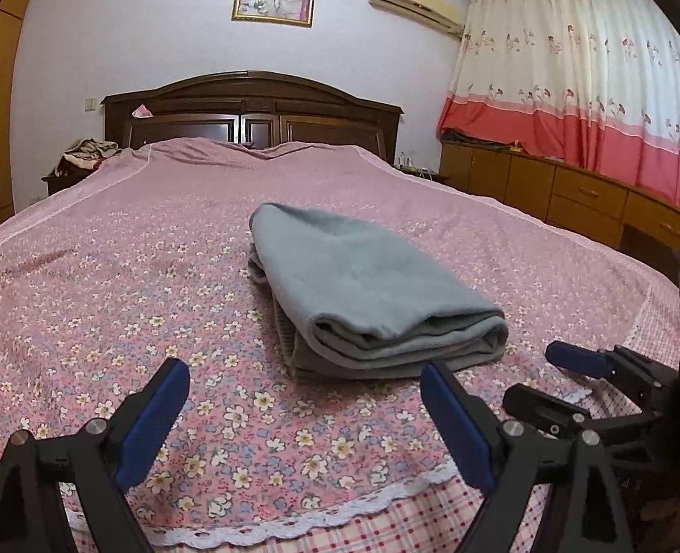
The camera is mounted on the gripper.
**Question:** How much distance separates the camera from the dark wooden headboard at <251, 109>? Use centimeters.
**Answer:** Approximately 168.4cm

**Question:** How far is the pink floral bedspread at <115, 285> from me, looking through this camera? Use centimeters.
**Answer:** Approximately 22.0cm

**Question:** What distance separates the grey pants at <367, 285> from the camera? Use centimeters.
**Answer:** Approximately 20.3cm

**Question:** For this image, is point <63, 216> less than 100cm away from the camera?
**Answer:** Yep

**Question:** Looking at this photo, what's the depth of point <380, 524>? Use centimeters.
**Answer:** Approximately 10.0cm

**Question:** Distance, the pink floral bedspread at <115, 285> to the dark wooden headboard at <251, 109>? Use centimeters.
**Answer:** Approximately 183.6cm

